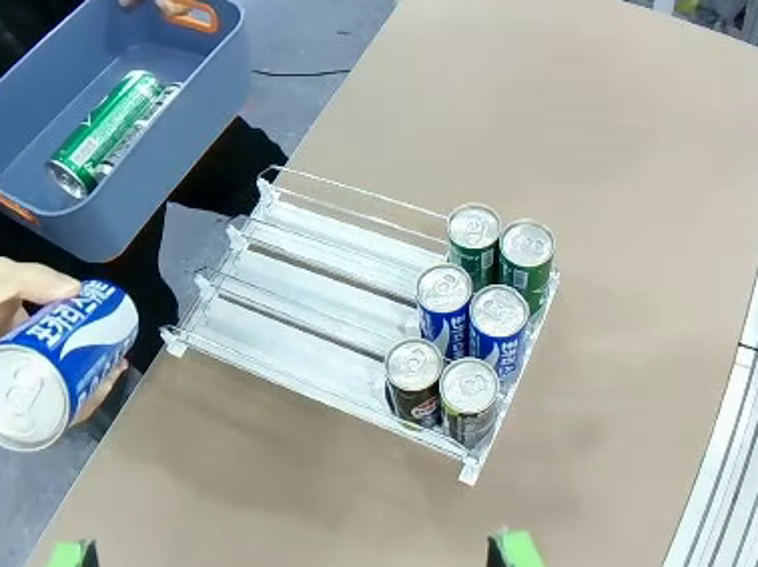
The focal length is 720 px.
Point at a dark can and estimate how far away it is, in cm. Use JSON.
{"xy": [416, 361], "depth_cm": 63.2}
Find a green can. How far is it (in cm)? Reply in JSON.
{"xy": [526, 239], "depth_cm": 64.1}
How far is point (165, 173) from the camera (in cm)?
63.7
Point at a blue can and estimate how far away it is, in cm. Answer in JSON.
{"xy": [446, 289], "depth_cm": 63.8}
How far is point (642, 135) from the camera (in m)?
0.83
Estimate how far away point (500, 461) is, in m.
0.70
